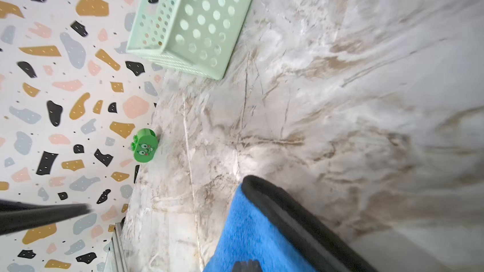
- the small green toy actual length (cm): 7
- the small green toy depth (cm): 39
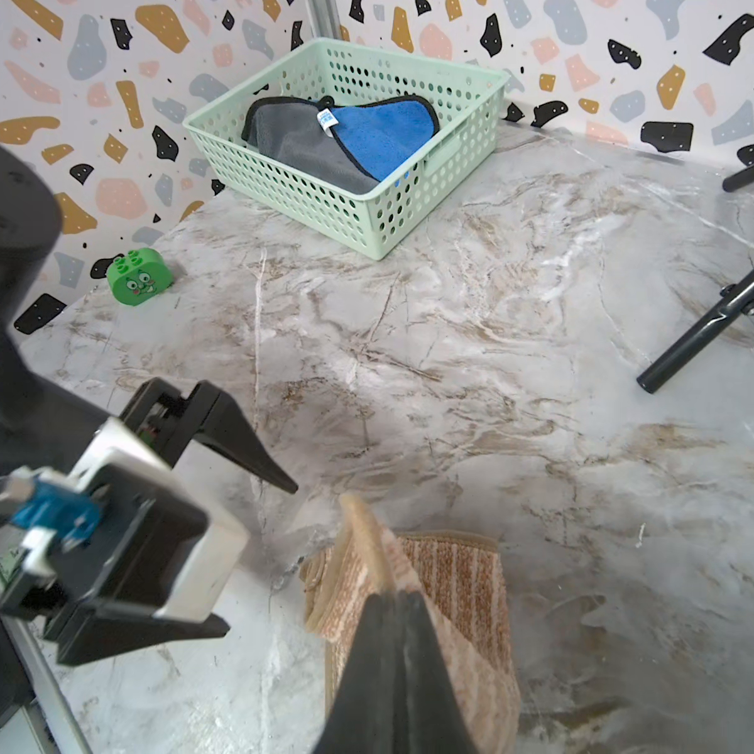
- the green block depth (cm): 47
